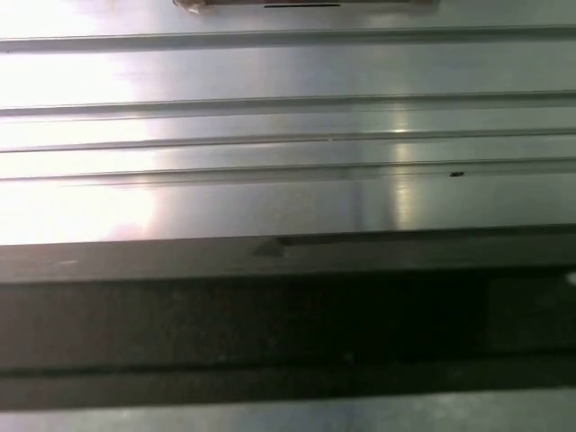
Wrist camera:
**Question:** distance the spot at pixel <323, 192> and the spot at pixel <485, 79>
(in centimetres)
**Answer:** It comes to 11.8 cm.

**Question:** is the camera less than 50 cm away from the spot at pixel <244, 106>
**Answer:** yes

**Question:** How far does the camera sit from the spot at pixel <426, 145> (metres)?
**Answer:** Maybe 0.218 m.

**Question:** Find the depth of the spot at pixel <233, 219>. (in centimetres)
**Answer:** 21.7 cm or so.

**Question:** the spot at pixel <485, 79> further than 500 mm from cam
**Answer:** no

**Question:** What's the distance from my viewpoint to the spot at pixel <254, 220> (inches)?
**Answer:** That's 8.6 in.

